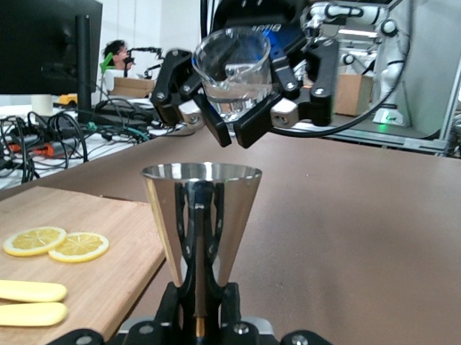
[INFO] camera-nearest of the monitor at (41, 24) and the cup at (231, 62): cup
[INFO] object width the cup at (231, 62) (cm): 4.8
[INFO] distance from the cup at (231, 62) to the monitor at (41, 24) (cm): 89.7
